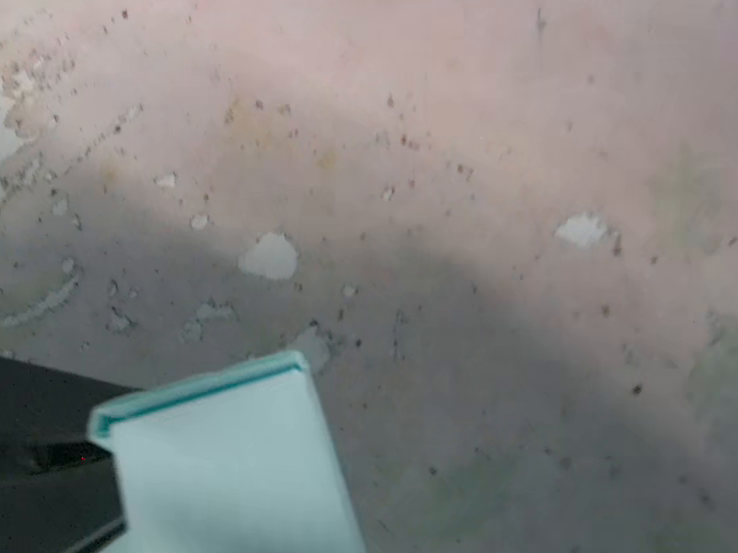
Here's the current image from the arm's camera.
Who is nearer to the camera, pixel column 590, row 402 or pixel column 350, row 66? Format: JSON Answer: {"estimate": "pixel column 590, row 402"}
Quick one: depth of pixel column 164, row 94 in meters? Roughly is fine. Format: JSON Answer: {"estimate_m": 0.27}
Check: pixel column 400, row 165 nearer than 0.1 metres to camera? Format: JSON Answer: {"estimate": false}
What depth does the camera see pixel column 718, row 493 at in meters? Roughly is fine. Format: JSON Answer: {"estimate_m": 0.22}
